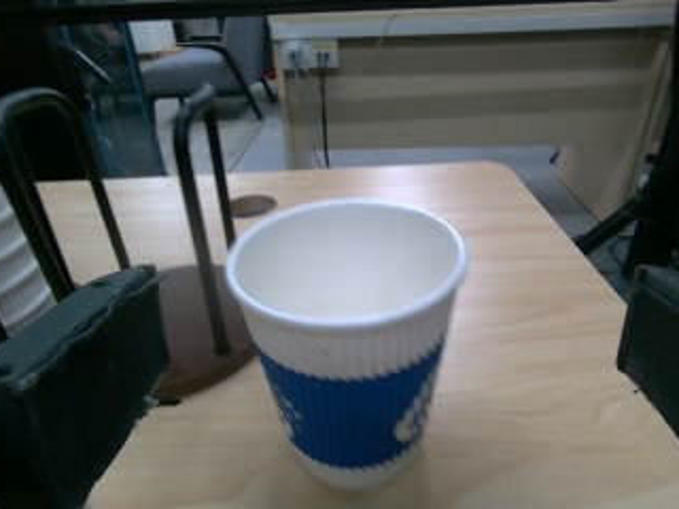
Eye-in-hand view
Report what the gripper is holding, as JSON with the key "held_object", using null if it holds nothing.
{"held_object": null}
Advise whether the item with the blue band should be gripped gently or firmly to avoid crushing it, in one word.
Gently
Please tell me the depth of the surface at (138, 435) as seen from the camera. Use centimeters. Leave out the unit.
20.6
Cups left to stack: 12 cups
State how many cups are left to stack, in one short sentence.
There are 12 cups left to stack.
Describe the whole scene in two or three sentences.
A white paper cup with a blue band stands upright on a light wooden table, between the dark jaws of a gripper. To its left is a rack with dark metal loops and a round brown base, with part of some white ridged cups at the edge of the view. In the background are a grey chair, another wooden desk and a power outlet with a cable plugged in.
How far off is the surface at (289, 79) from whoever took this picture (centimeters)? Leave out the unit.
144.7
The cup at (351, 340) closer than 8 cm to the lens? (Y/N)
N
